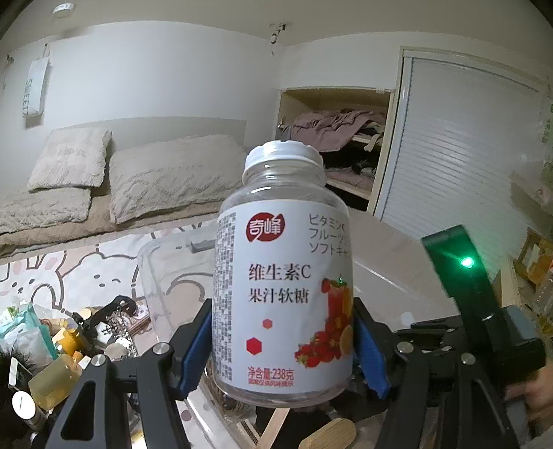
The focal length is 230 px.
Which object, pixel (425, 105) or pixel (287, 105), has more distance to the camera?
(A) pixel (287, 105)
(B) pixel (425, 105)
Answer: A
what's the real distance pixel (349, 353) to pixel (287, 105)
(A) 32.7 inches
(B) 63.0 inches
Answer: B
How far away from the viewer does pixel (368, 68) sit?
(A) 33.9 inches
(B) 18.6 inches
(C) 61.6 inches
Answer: A
